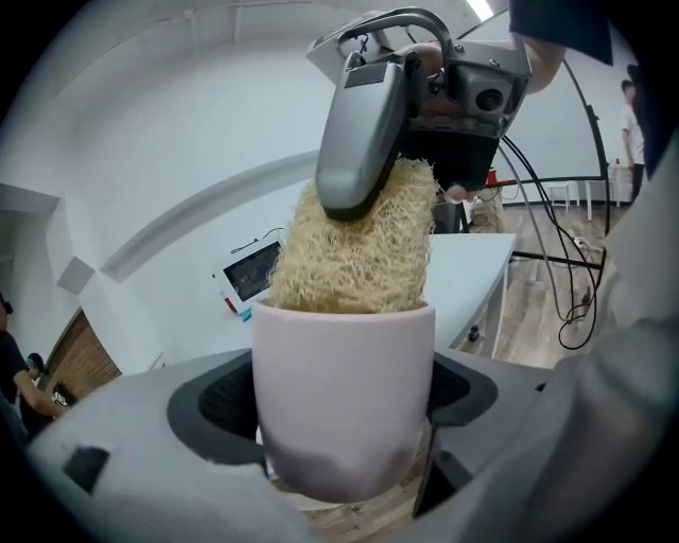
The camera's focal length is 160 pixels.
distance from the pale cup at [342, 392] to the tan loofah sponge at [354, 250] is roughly 59 mm
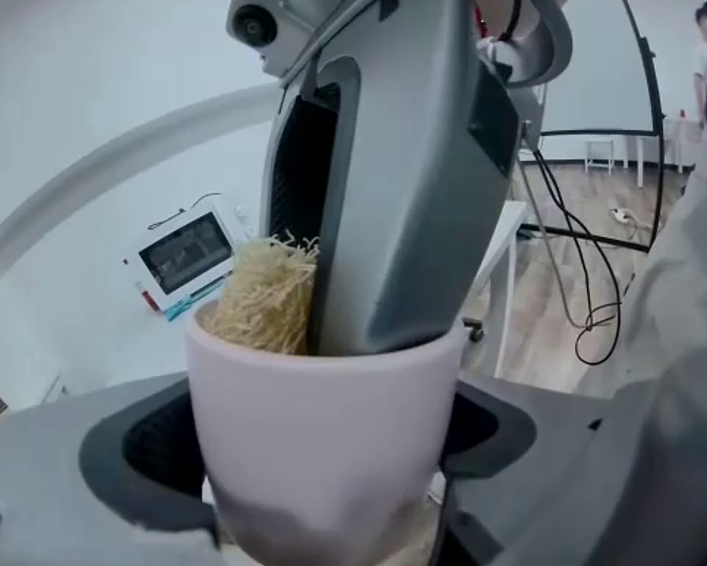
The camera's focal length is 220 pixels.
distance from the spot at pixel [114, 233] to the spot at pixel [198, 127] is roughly 670 mm
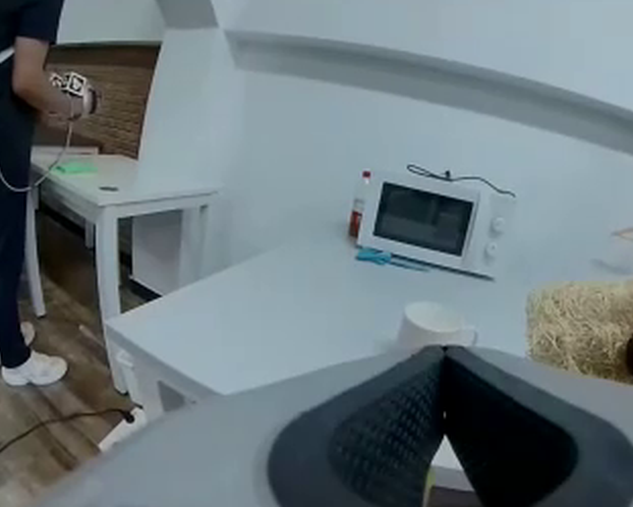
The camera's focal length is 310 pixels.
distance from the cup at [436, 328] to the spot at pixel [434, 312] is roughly 32 mm
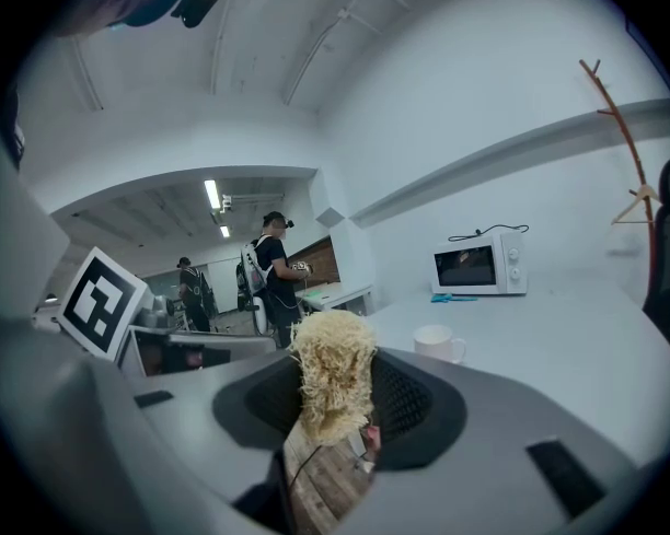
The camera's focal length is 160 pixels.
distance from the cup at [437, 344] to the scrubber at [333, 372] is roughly 291 mm
